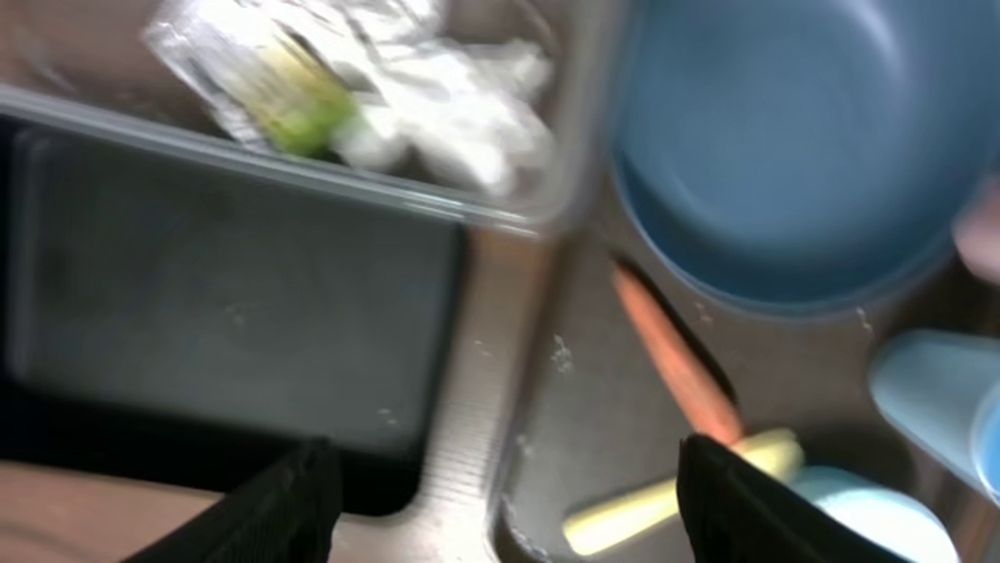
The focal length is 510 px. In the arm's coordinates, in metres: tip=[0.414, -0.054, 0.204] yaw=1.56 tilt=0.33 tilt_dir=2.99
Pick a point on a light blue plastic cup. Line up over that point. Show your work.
Light blue plastic cup: at (935, 369)
Where the gripper would land: (485, 292)
Gap right in the picture: about 0.244 m
Gap up in the picture: about -0.034 m
Picture right, in the arm's axes = (cos(yaw), sin(yaw)) = (cos(1.56), sin(1.56)) = (0.011, 1.000)
Picture up, in the arm's axes = (-sin(yaw), cos(yaw)) = (-1.000, 0.011)
Move = gap right * picture right + gap up * picture up = 0.244 * (0.011, 1.000) + (-0.034) * (-1.000, 0.011) = (0.037, 0.244) m
Target = tip + move = (0.414, -0.054) + (0.037, 0.244) = (0.451, 0.190) m
Length of the move = sqrt(0.037^2 + 0.244^2) = 0.247 m
Lined up to begin with (within 0.02 m)? 0.247 >= 0.02, so no
